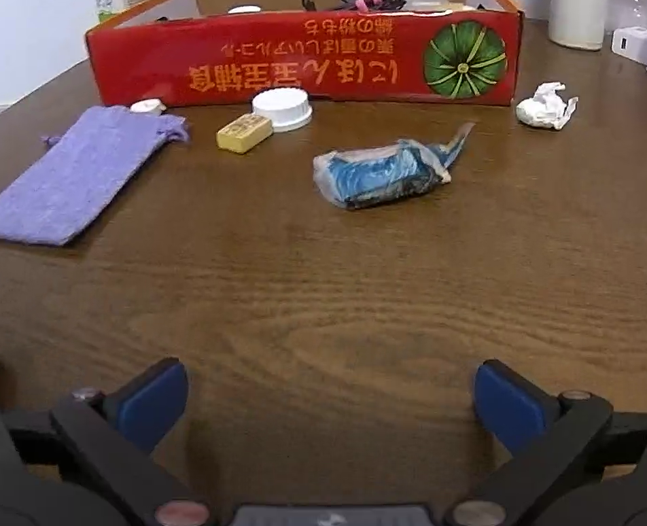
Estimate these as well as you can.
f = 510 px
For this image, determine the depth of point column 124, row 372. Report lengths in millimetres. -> 179 millimeters.
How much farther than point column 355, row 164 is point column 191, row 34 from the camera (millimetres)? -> 80 millimeters.
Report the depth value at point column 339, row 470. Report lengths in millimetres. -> 146 millimeters.
